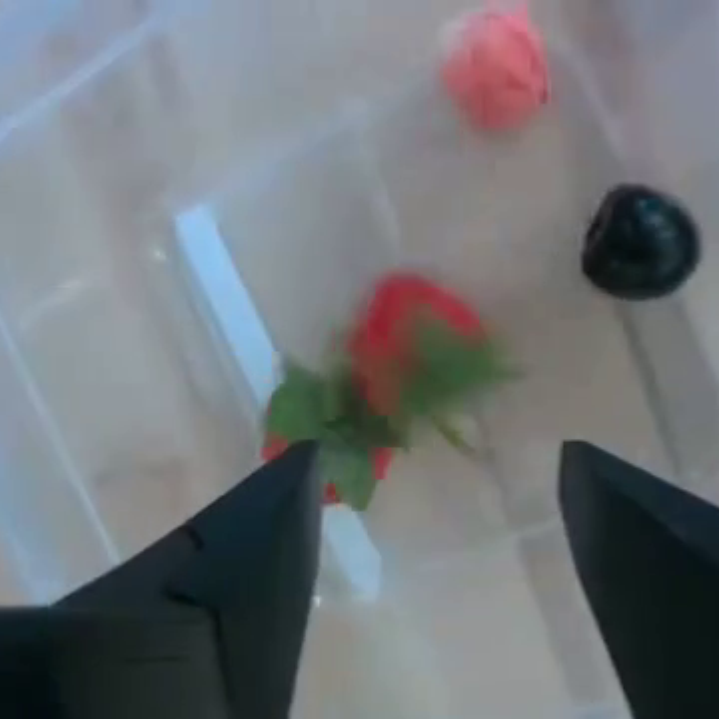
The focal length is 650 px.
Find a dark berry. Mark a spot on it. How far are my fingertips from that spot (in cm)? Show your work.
Where the fingertips would meet: at (459, 471), depth ≈ 10.9 cm
Dark berry: at (642, 250), depth ≈ 14.2 cm
Forward = object depth - fingertip depth = 14.2 - 10.9 = 3.3 cm
Right of the fingertips ≈ 4.3 cm
Down from the fingertips ≈ -4.3 cm
Distance = √(forward² + right² + down²) = √(3.3² + 4.3² + (-4.3)²) = 6.9 cm
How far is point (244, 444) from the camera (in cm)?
19.2
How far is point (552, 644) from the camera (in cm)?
18.1
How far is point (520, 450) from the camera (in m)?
0.17
